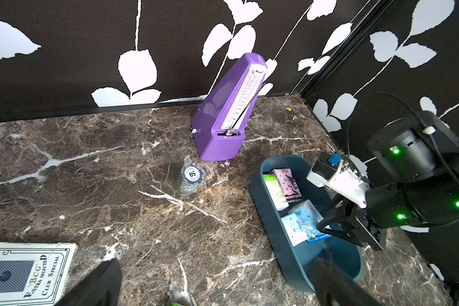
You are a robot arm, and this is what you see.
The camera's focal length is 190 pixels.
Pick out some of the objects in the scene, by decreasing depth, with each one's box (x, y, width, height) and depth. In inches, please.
- green tissue packet: [263, 174, 26, 37]; 15.7 in
- purple metronome: [191, 53, 76, 108]; 14.4 in
- blue plastic bin: [251, 155, 113, 138]; 12.2 in

